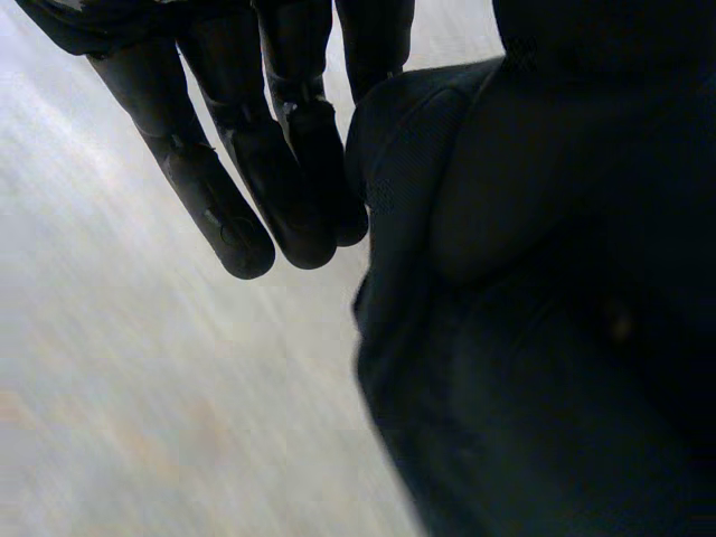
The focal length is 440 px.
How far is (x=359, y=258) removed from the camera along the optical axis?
0.453m

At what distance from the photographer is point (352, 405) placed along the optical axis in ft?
1.495
